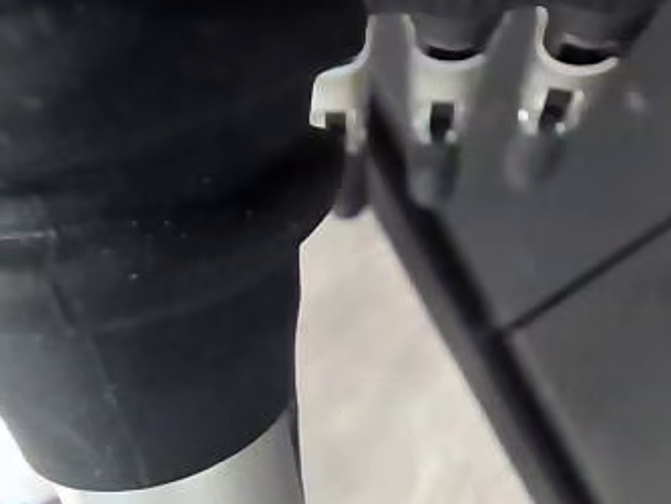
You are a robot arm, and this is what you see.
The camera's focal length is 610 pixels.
* **the spot at (591,49) camera range:** 12 centimeters
* **measured distance the spot at (396,398) to the spot at (75,486):** 26 centimeters
* **the spot at (396,398) z distance from camera:** 31 centimeters
* **distance from camera to the spot at (39,402):** 6 centimeters
* **estimated depth of the spot at (414,316):** 32 centimeters
